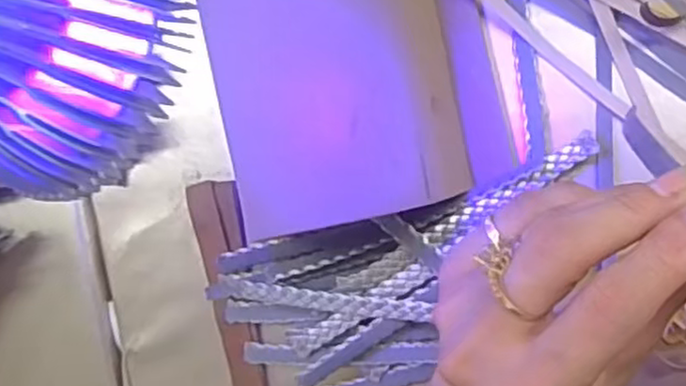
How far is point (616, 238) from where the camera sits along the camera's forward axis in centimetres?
17.4

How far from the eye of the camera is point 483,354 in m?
0.186

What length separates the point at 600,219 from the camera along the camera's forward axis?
174 millimetres

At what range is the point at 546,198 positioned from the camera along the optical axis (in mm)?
204

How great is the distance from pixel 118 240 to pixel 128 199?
28 millimetres

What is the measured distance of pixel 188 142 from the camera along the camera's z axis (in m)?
0.460

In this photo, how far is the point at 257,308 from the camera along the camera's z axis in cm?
44.1

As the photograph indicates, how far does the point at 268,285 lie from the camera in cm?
41.6

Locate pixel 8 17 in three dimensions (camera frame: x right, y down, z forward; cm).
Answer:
(-6.5, -3.6, 15.6)

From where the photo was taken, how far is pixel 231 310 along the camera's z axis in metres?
0.439

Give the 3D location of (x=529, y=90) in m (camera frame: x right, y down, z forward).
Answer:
(0.109, -0.059, 0.379)

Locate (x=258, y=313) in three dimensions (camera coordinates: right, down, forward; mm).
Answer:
(-47, 74, 441)

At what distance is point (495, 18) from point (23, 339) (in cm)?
37.7

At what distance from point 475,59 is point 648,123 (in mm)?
106

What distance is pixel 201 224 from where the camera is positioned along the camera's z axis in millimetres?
455
